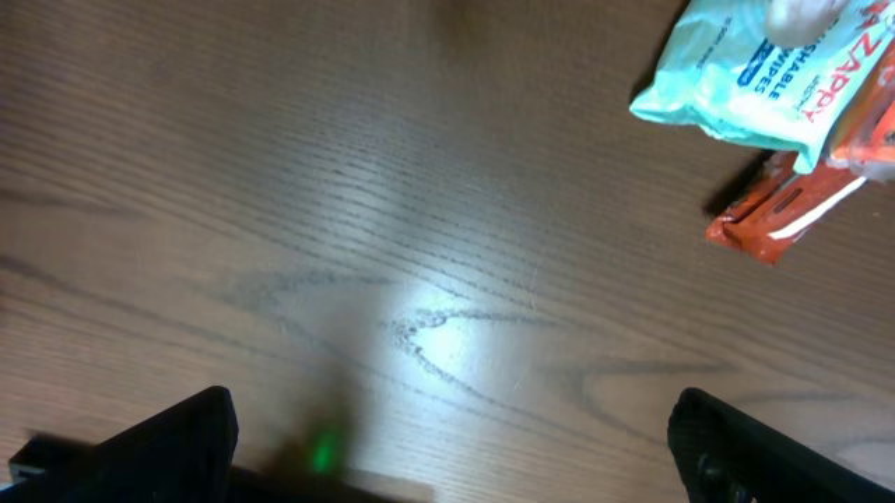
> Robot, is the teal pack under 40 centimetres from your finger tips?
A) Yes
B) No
A) Yes
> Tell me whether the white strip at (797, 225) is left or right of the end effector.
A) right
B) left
A) right
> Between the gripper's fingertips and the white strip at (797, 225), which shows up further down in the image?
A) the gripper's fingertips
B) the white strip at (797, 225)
A) the gripper's fingertips
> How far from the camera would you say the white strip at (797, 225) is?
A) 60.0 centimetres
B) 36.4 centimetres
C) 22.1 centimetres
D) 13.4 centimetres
C) 22.1 centimetres
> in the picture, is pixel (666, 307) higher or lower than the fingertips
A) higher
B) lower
A) higher
